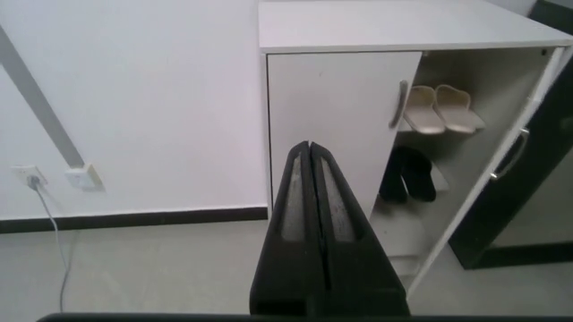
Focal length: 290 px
1. the spot at pixel (112, 104) or the spot at pixel (236, 260) nearer to camera
The spot at pixel (112, 104).
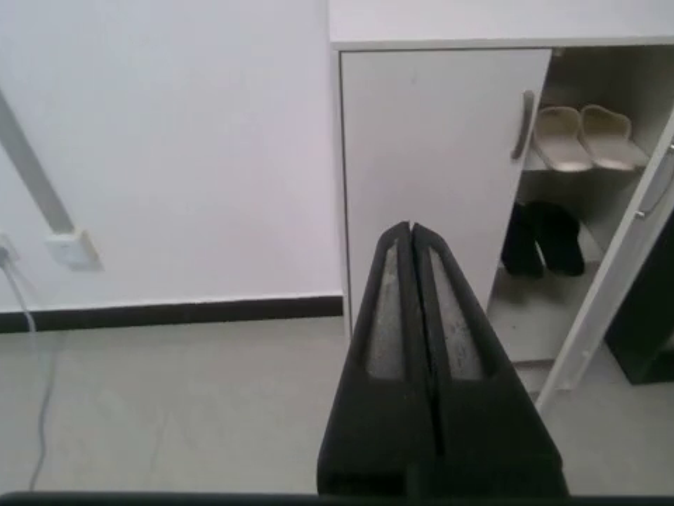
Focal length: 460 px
2. the spot at pixel (312, 162) or the spot at pixel (291, 345) nearer to camera
The spot at pixel (312, 162).
